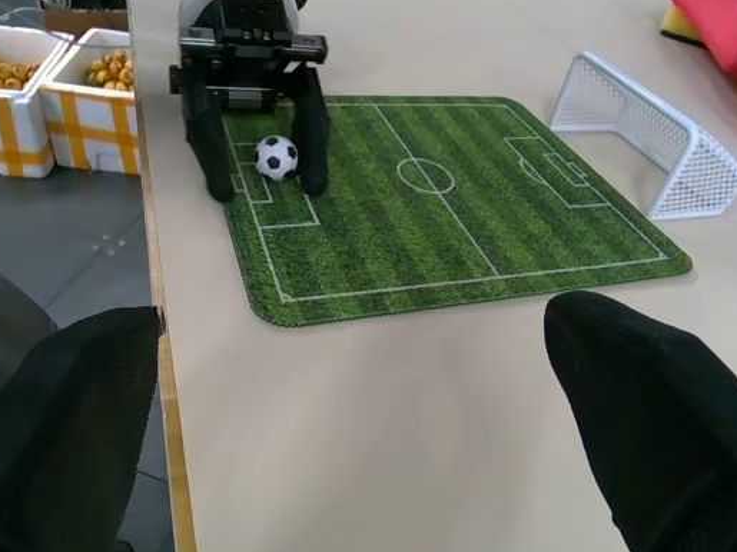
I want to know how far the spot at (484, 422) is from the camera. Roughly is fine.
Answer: 0.20 m
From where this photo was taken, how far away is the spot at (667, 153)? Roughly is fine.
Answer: 0.39 m
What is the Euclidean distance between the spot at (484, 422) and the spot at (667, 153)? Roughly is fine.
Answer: 0.28 m
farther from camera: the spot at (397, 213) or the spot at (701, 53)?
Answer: the spot at (701, 53)
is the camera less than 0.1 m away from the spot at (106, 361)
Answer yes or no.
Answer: yes
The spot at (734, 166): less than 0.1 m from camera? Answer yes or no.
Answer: no
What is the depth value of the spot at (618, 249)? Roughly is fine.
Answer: 0.30 m
